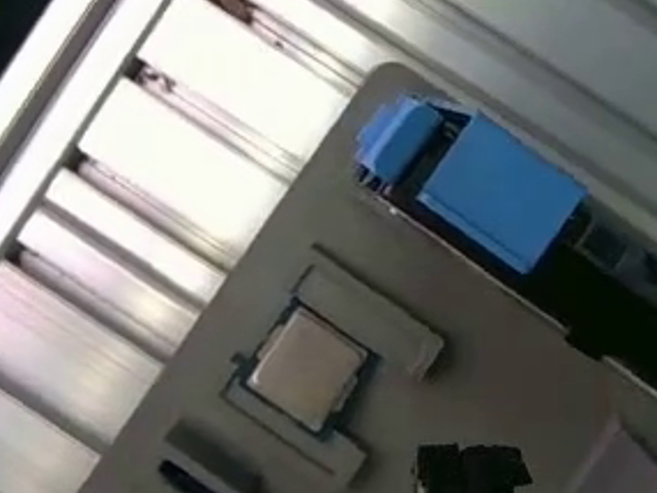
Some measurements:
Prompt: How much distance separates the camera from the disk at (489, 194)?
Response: That's 0.174 metres.

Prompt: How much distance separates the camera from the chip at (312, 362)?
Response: That's 0.325 metres.

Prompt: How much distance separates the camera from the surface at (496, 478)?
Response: That's 0.153 metres.

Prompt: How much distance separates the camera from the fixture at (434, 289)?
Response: That's 0.327 metres.

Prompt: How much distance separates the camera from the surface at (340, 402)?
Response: That's 0.325 metres.

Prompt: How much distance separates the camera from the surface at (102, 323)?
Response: That's 0.348 metres.

